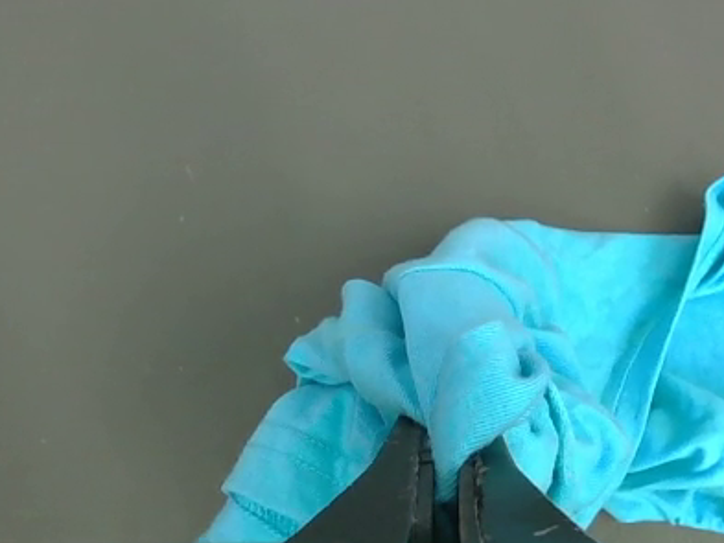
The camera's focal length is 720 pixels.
**Along the viewing direction, how far away is pixel 360,85 (inches)?**
15.0 inches

**Of the two, pixel 59,378 and pixel 444,57, which is closest to the camera?**
Pixel 59,378

**Measure the straight-line distance from pixel 360,85 to pixel 85,80. I need it in inches.**
5.2 inches

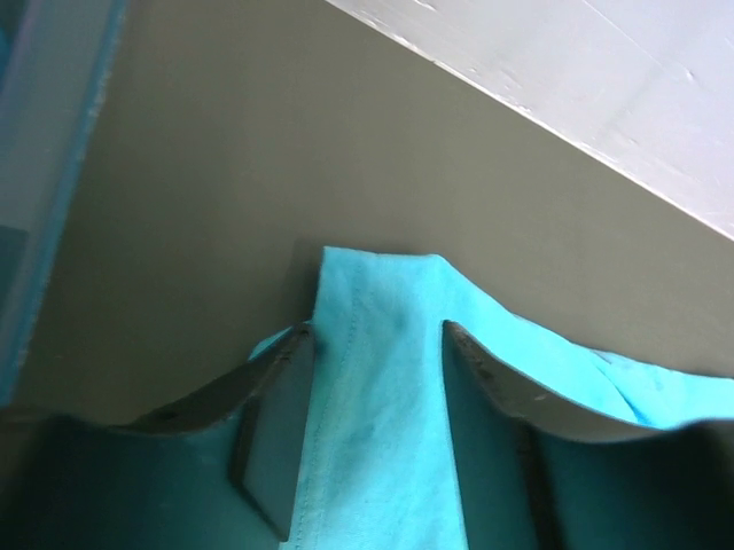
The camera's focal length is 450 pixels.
**Along the viewing direction, how far away is pixel 241,101 (inches)?**
6.4 inches

**Of the two, pixel 486,419 and pixel 157,246, which is closest to the camera?**
Pixel 486,419

**Measure the straight-line distance from pixel 241,101 to pixel 57,368. I need it in inches.**
4.2 inches

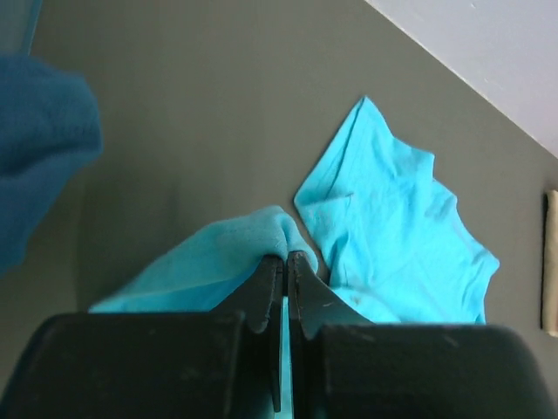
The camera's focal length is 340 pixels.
**Along the viewing direction, how far away is pixel 50,40 (inches)?**
6.7 inches

**Of the two, pixel 119,20 and pixel 434,297, which is closest to the camera?**
Pixel 119,20

**Measure the straight-line distance from pixel 105,47 to pixel 434,297. I need it in inches.**
14.5 inches

